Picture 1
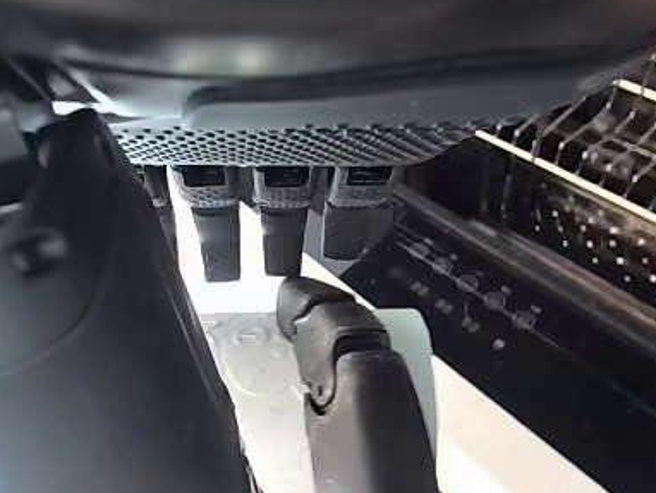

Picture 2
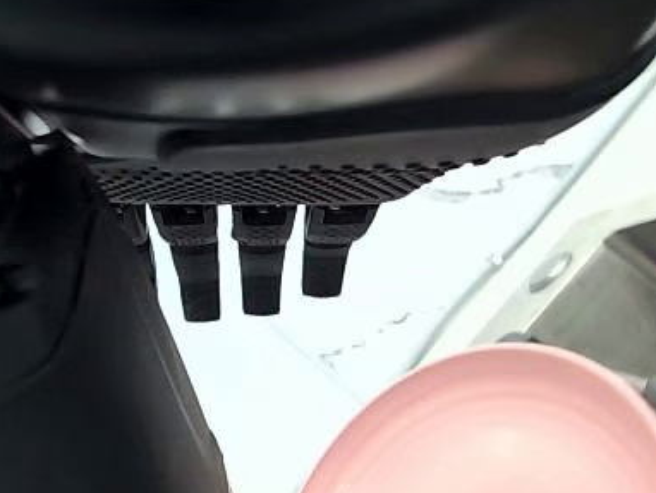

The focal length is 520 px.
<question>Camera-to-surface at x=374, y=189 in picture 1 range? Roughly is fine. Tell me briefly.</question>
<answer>I'd say 5 inches.</answer>
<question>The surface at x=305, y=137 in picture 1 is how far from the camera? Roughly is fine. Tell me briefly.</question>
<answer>It's about 3 inches away.</answer>
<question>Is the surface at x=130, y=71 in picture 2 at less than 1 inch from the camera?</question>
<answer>no</answer>
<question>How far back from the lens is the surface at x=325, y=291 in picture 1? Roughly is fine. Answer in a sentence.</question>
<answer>The camera is 6 inches from the surface at x=325, y=291 in picture 1.</answer>
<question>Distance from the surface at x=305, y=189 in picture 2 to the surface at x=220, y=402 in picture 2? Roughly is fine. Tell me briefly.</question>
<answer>About 18 inches apart.</answer>
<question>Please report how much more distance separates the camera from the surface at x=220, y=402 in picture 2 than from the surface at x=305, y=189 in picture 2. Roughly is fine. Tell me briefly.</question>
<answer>Roughly 17 inches farther from the camera.</answer>
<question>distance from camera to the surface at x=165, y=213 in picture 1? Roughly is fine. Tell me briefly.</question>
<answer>Depth: 6 inches.</answer>
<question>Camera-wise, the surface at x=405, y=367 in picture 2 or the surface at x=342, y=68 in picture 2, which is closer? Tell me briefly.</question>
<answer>The surface at x=342, y=68 in picture 2, it seems.</answer>
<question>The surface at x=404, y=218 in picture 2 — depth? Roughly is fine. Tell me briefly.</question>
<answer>Approximately 20 inches.</answer>
